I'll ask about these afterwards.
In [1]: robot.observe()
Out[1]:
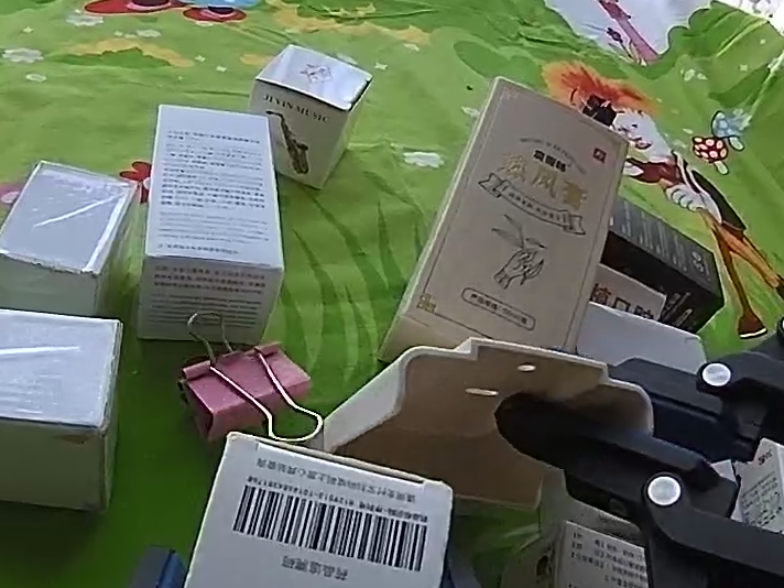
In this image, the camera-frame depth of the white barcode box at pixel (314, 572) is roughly 0.104 m.
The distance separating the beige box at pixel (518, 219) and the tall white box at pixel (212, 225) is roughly 0.092 m.
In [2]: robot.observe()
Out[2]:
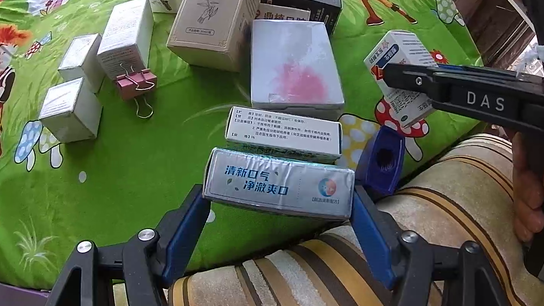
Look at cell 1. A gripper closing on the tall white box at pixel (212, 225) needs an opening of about 0.041 m.
